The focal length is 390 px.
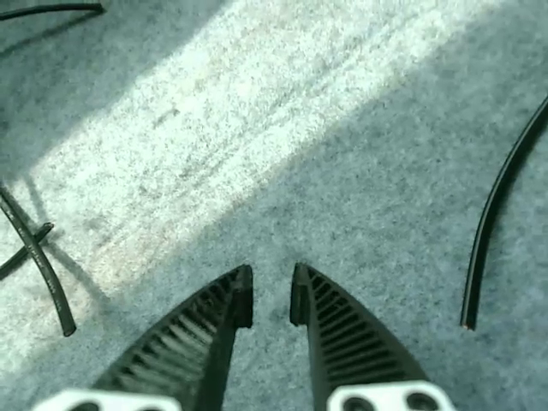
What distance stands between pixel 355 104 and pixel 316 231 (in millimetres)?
61

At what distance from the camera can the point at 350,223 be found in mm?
163

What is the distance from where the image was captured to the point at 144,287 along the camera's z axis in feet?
0.570

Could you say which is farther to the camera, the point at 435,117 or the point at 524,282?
the point at 435,117

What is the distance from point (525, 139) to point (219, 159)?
13.0 cm

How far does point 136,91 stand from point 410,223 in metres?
0.152

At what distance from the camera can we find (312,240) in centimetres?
16.4

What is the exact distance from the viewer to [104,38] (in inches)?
8.53

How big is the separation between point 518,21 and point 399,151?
0.080m

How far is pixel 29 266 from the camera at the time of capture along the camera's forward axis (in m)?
0.188

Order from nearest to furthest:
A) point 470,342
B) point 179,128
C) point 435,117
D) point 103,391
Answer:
1. point 103,391
2. point 470,342
3. point 435,117
4. point 179,128

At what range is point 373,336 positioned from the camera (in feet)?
0.318

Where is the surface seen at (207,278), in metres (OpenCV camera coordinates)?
(-0.034, 0.032, 0.169)

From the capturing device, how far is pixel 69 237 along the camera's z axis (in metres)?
0.188

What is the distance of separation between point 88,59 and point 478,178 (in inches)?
8.19

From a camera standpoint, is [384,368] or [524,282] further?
[524,282]

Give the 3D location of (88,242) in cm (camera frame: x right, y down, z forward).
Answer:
(-9.4, 1.8, 18.5)

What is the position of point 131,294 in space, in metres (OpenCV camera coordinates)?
(-0.069, 0.040, 0.174)

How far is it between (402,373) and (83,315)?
150 mm

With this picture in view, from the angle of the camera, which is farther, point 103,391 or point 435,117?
point 435,117

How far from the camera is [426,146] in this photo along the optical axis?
0.165 m

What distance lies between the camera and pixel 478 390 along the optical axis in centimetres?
13.8

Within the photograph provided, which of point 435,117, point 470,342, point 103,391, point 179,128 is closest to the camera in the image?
point 103,391
